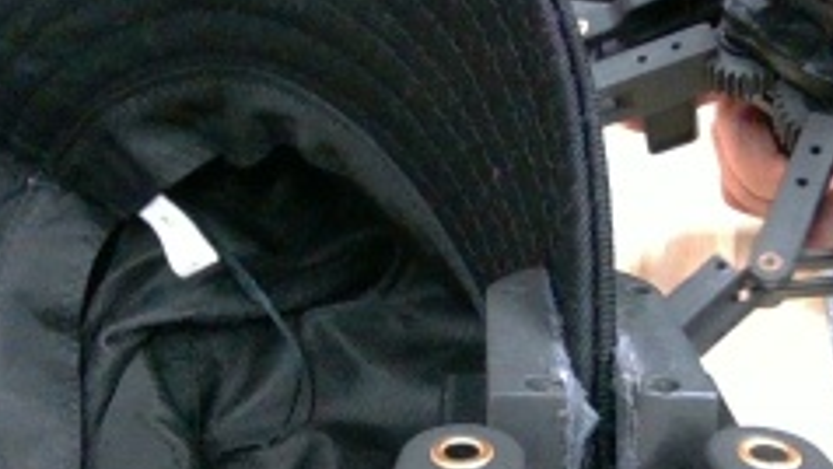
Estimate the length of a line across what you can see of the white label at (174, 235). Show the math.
True size ≈ 3.1 cm
Endpoints: (148, 203), (201, 268)
Size in pixels = √((201 - 148)² + (268 - 203)²) = 84 px
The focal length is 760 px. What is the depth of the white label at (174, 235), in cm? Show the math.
Depth = focal length · true size / size in pixels = 760 · 3.1 / 84 = 28.0 cm
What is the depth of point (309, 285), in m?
0.276
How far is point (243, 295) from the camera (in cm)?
27.4
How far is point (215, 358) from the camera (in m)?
0.269
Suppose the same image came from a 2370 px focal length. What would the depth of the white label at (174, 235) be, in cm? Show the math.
Depth = focal length · true size / size in pixels = 2370 · 3.1 / 84 = 87.5 cm
